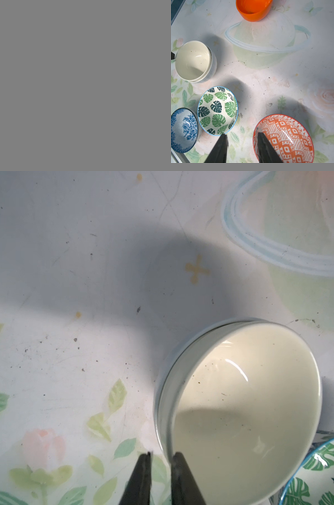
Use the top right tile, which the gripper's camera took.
Q1. Give the fingertip-relative position of the orange-red patterned bowl at [285, 139], gripper frame. Answer in millimetres.
A1. right: 115, down: 131, forward: 86

